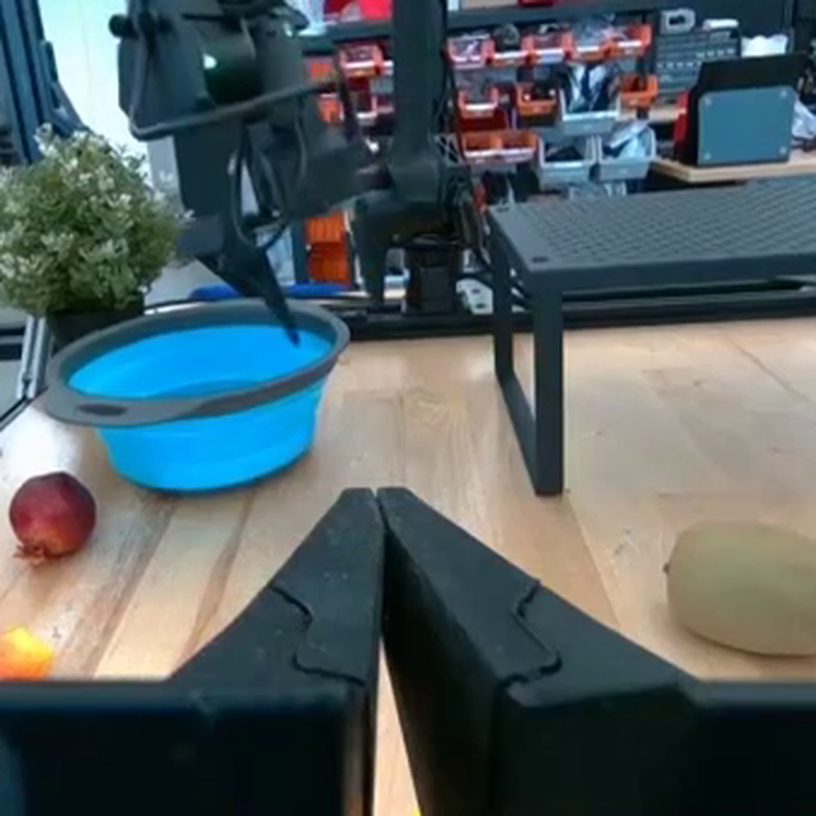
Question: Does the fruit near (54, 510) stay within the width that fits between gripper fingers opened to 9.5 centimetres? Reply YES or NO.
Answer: YES.

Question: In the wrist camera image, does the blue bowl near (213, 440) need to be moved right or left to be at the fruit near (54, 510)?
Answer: Left.

